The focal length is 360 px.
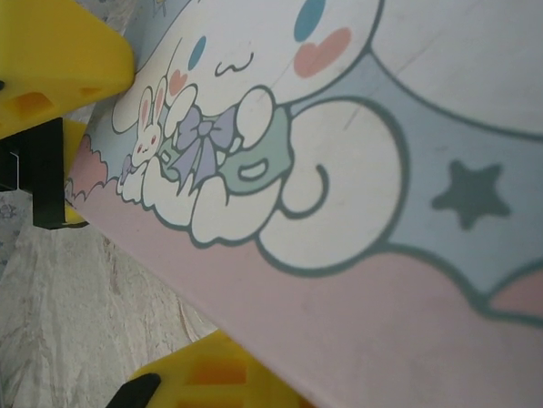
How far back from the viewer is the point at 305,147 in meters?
0.047

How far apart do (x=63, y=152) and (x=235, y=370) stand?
16.8 cm

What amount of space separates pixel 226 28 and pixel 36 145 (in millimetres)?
165

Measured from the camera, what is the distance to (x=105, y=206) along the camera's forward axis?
0.094 metres

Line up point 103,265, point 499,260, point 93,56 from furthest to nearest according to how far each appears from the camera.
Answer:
1. point 103,265
2. point 93,56
3. point 499,260

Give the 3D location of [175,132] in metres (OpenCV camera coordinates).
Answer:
(-0.021, -0.015, 0.076)

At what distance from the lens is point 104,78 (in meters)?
0.096

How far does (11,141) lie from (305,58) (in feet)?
0.616

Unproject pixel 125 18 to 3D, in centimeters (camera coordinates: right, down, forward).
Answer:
(-20.5, -25.9, 48.6)

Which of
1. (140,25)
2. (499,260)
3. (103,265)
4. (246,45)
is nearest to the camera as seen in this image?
(499,260)

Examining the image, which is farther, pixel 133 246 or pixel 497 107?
pixel 133 246

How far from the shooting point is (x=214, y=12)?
0.249 feet

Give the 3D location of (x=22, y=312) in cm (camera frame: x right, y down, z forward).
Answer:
(-28.1, 12.3, 39.4)

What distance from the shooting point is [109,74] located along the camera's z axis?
97mm

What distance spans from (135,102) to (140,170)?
0.088 feet

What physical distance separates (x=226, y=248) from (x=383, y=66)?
0.032 meters

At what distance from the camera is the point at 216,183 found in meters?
0.060

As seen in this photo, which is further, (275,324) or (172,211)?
(172,211)

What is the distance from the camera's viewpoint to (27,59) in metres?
0.081

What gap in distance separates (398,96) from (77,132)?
0.195 m

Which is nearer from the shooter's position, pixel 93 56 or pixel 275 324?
pixel 275 324

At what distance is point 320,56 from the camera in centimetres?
4.9

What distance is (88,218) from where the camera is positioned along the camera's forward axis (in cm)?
10.0
